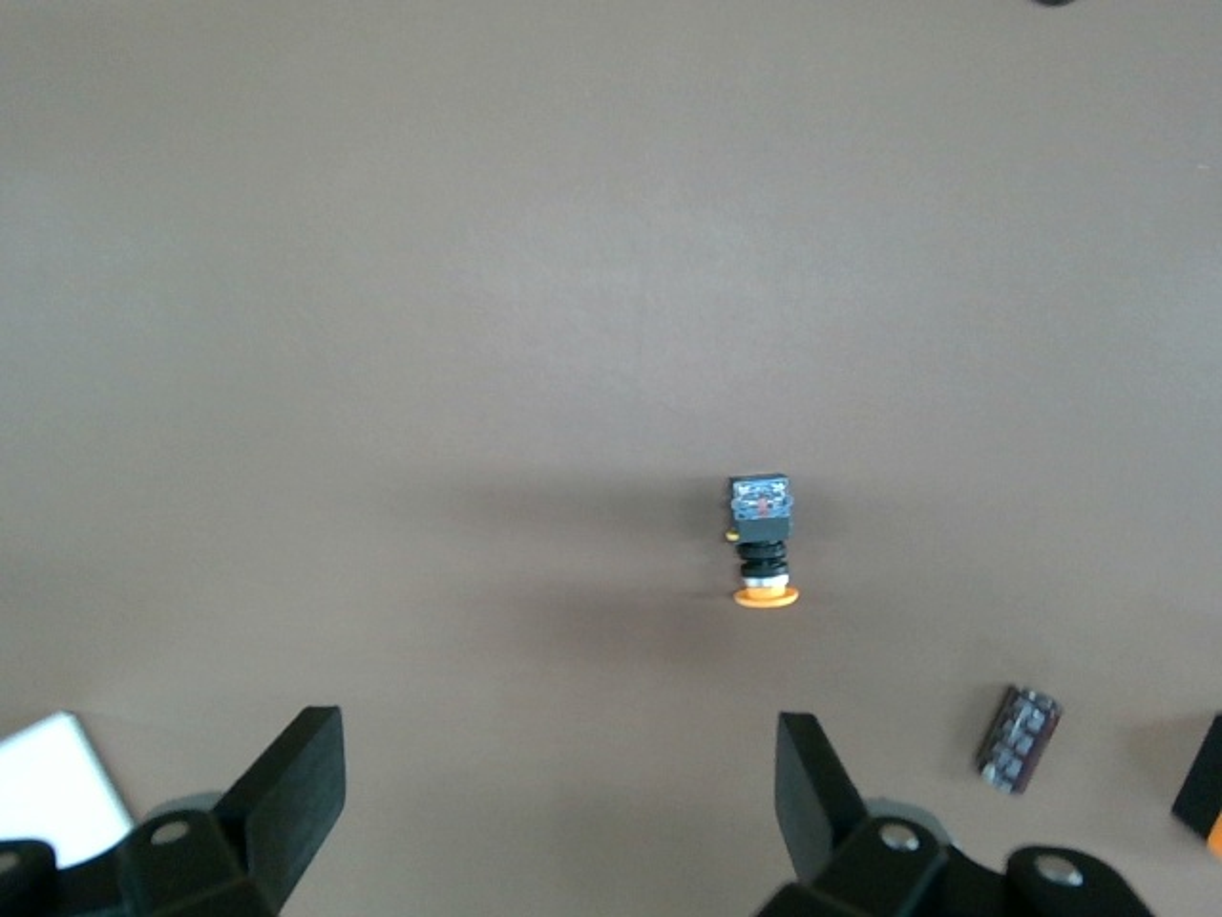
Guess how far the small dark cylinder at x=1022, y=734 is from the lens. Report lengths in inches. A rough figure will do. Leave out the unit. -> 18
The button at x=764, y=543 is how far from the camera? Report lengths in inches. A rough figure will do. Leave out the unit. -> 18
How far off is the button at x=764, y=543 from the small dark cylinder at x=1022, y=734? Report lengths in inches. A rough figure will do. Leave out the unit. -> 8
